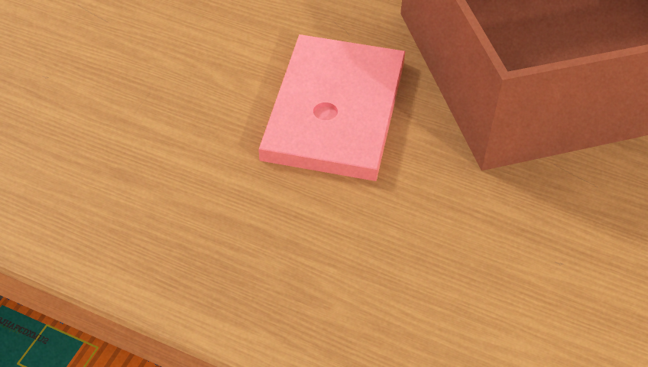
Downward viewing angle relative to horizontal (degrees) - 51 deg
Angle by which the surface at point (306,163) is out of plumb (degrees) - 0 deg
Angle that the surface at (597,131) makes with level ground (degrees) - 90 deg
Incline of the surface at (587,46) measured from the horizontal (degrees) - 0 deg
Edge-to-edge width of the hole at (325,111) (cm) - 1.4 centimetres
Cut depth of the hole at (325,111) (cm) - 0.3 centimetres
